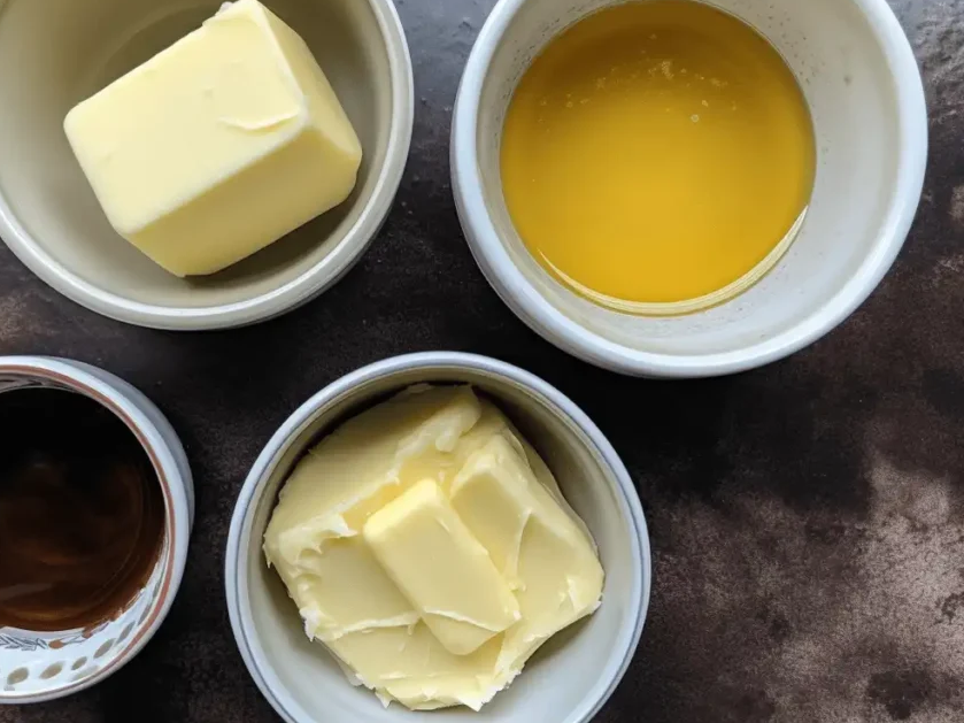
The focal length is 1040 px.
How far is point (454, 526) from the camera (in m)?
0.259
